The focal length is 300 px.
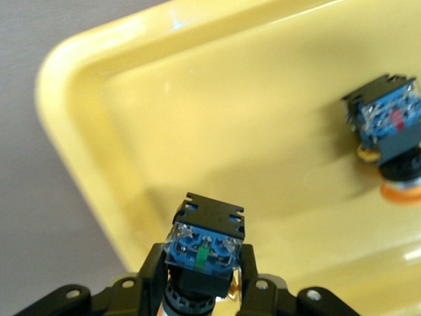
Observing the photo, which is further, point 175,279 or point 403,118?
point 403,118

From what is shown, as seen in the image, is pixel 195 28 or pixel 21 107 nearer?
pixel 195 28

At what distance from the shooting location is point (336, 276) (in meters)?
0.242

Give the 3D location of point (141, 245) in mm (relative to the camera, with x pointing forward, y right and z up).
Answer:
(192, -44, -56)

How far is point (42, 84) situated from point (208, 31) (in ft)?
0.285

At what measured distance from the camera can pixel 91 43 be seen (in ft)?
0.465

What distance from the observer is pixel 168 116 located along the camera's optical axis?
18.6cm

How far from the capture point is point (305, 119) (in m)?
0.190

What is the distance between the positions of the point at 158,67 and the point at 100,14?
41 millimetres

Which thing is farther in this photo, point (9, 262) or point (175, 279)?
point (9, 262)

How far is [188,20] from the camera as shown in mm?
139

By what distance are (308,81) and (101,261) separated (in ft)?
0.643

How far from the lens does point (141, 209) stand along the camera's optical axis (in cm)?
19.8

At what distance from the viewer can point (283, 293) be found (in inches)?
4.67

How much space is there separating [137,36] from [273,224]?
6.16 inches

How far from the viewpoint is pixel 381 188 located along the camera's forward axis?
0.199 m

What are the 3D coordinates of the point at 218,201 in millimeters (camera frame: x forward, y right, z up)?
(163, 5, -24)

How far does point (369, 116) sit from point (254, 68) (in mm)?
72

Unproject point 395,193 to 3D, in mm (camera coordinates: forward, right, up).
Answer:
(188, 122, -24)

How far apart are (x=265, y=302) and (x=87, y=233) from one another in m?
0.156

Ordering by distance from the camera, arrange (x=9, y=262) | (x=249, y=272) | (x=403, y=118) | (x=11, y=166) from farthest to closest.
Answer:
(x=9, y=262)
(x=11, y=166)
(x=403, y=118)
(x=249, y=272)

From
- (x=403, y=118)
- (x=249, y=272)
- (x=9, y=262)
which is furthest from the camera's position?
(x=9, y=262)

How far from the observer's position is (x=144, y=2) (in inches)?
6.39
